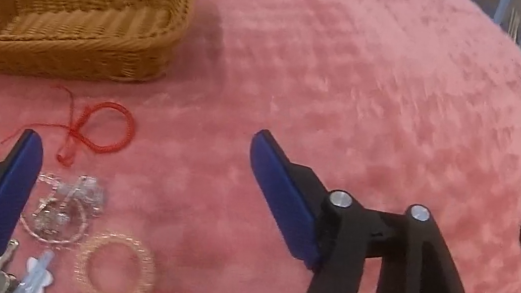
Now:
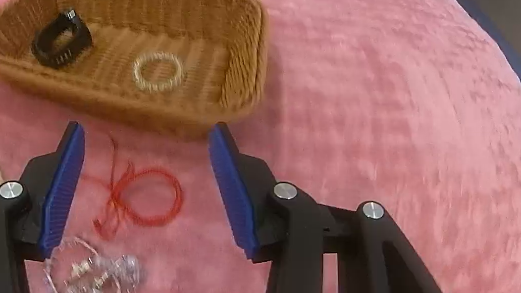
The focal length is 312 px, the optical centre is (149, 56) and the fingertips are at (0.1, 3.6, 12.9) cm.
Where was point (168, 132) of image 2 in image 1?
[118, 77]
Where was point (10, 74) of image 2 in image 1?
out of view
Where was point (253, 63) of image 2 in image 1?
[181, 3]
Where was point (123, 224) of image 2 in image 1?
[82, 154]
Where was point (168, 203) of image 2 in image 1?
[123, 131]
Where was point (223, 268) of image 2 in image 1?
[184, 180]
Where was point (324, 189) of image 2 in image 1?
[273, 103]
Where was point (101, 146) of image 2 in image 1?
[59, 99]
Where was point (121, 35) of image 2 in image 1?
[73, 15]
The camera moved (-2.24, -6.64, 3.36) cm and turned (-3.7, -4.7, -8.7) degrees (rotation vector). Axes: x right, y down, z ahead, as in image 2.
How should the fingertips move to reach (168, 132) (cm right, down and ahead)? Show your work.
In image 1: (118, 77)
Lens distortion: small
With the camera's turn undone = (118, 77) rotated by (3.7, 4.7, 8.7) degrees = (142, 54)
Shift in y = 54 - 132 = -78 px
Pixels from centre = 54 - 56 = -2 px
Depth = (focal length * move down - pixels from centre * move ahead) / shift = (312 * (-6.64) - (-2) * 3.36) / (-78) = (-2071.68 - (-6.72)) / (-78) = -2064.96 / (-78) = 26.5 cm
Right of the camera ≈ 1.6 cm
Down from the camera ≈ 6.6 cm
From the fingertips = (right, down, depth) - fingertips = (1.6, 6.6, 26.5) - (0.1, 3.6, 12.9) = (1.5, 3.0, 13.6) cm
Between the fingers? no
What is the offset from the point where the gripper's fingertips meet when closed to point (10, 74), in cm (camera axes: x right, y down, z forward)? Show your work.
In image 1: out of view, so can't triangulate
Estimated depth ≈ 24.8 cm
Right of the camera ≈ -11.9 cm
Down from the camera ≈ 1.6 cm
From the fingertips = (right, down, depth) - fingertips = (-11.9, 1.6, 24.8) - (0.1, 3.6, 12.9) = (-12.0, -2.0, 11.9) cm
Between the fingers? no
